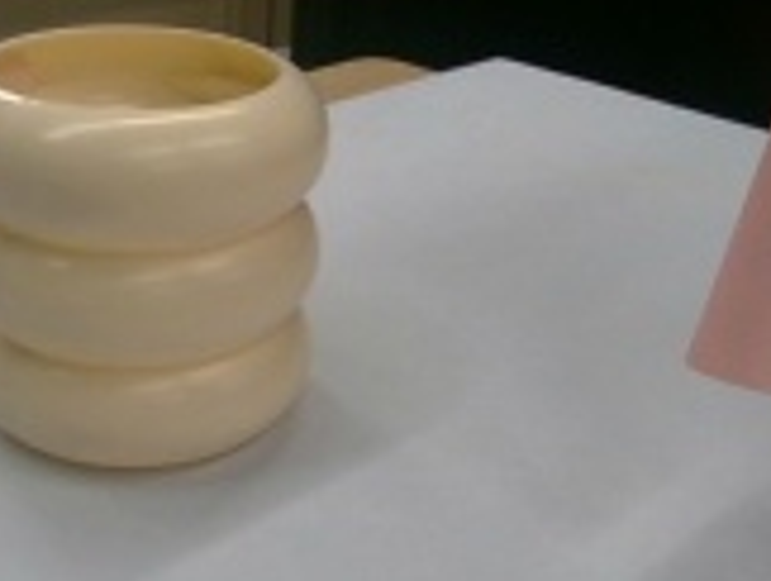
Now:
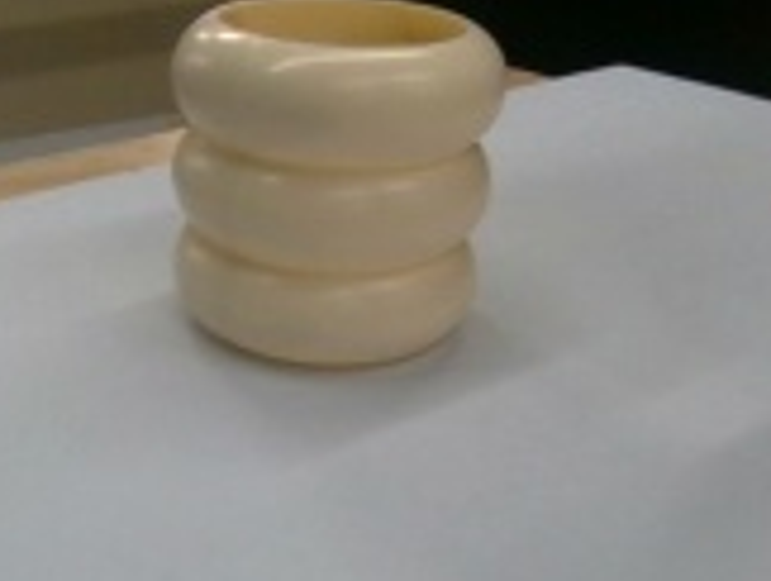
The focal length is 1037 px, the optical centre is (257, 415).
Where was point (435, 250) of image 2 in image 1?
[258, 332]
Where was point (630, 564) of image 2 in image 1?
out of view
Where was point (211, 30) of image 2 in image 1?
out of view
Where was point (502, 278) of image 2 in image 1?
[353, 335]
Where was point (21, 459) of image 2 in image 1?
out of view
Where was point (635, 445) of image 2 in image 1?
[487, 558]
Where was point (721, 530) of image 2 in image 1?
out of view
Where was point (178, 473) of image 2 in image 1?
out of view
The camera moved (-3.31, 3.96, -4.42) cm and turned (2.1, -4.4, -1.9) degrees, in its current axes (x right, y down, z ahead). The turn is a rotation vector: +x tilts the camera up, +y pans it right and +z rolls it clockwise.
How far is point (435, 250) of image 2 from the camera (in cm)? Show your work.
In image 1: (258, 332)
Lens distortion: small
Corrected for the turn = (258, 332) rotated by (-2.1, 4.4, 1.9) degrees = (340, 371)
Disparity in y = 371 − 250 = 121 px
Pixels from centre = 371 − 415 = -44 px
Depth = (focal length × move down − pixels from centre × move ahead) / disparity = (1037 × 3.96 − (-44) × (-4.42)) / 121 = (4106.52 − 194.48) / 121 = 3912.04 / 121 = 32.3 cm
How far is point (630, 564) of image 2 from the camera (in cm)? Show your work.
In image 1: out of view, so can't triangulate
Depth ≈ 25.6 cm
